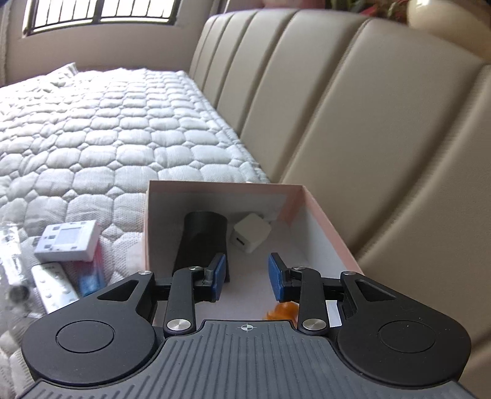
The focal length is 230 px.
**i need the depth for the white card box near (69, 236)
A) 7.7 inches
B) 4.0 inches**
A

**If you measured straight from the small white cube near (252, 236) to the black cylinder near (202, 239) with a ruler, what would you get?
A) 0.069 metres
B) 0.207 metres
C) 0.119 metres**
A

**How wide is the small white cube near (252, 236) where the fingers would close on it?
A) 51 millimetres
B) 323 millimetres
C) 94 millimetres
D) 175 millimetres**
A

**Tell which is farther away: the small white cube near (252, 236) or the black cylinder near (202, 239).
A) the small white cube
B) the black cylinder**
A

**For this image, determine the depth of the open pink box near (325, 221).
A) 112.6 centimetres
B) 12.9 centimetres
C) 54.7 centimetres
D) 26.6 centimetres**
D

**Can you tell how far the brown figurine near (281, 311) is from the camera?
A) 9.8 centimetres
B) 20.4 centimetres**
B

